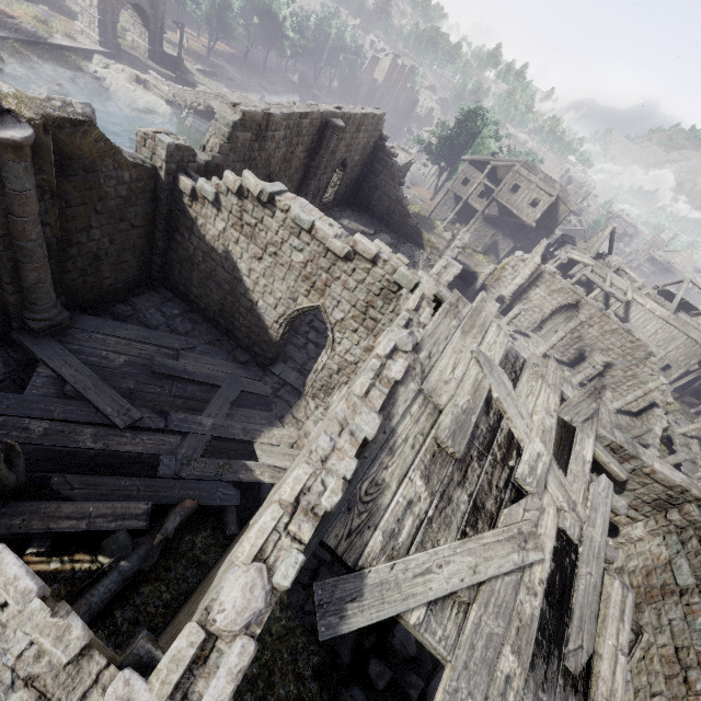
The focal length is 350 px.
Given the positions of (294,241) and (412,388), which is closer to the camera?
(412,388)

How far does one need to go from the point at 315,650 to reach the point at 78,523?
22.0 feet

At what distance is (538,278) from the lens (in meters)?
26.5

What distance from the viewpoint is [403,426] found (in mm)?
6754

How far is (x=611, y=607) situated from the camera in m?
6.95

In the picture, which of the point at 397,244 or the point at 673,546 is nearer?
the point at 673,546

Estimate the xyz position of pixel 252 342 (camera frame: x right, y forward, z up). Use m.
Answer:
(-3.89, 13.91, 0.33)

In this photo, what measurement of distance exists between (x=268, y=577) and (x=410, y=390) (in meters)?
4.24

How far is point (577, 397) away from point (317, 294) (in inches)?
320

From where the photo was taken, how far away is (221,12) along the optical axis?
4628cm

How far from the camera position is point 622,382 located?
27.8m

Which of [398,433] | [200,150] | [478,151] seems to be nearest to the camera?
[398,433]

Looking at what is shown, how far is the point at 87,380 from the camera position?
10070 mm

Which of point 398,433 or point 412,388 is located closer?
point 398,433

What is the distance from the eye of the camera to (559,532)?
24.4 ft

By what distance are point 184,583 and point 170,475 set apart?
265cm

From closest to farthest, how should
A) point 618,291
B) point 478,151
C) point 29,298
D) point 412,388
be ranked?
point 412,388 → point 29,298 → point 618,291 → point 478,151

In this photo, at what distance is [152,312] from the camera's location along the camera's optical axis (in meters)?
13.5

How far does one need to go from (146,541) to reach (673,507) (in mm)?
14192

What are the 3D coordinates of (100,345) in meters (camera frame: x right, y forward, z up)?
(-8.05, 11.27, 0.16)

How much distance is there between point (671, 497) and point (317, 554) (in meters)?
10.4

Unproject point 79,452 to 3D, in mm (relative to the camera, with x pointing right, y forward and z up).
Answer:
(-6925, 8953, -2616)

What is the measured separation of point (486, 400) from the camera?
8.16 m
